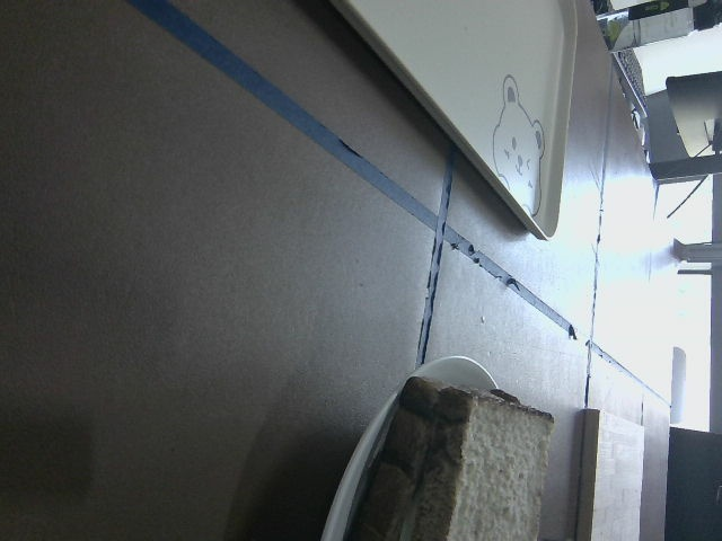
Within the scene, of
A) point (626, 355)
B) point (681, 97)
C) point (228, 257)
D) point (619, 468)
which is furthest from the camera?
point (681, 97)

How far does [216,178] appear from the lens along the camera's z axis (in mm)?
194

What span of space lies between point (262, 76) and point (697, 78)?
105.0 centimetres

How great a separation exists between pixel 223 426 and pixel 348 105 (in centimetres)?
15.9

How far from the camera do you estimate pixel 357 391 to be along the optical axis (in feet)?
0.863

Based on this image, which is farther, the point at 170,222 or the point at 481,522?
the point at 481,522

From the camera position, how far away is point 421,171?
31.3cm

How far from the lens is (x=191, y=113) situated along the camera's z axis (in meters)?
0.185

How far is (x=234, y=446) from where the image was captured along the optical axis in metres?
0.201

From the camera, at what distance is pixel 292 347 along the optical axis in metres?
0.227

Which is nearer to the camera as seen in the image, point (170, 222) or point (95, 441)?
point (95, 441)

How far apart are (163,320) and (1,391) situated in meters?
0.050

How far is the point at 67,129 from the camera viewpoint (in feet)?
0.498

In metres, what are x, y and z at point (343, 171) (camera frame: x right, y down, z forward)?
(-0.009, -0.049, 0.254)

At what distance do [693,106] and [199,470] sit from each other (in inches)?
47.54

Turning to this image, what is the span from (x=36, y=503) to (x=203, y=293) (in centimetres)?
8.0

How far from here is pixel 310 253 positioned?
23.6cm

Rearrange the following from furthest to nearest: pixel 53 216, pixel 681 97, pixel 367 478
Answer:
pixel 681 97
pixel 367 478
pixel 53 216

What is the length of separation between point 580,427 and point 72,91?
1.993ft

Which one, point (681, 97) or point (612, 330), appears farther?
point (681, 97)

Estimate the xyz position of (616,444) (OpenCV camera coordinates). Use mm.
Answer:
(334, 225, 684)

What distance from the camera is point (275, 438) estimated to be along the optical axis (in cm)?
21.9

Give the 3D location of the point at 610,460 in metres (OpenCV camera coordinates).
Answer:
(0.314, 0.236, 0.657)
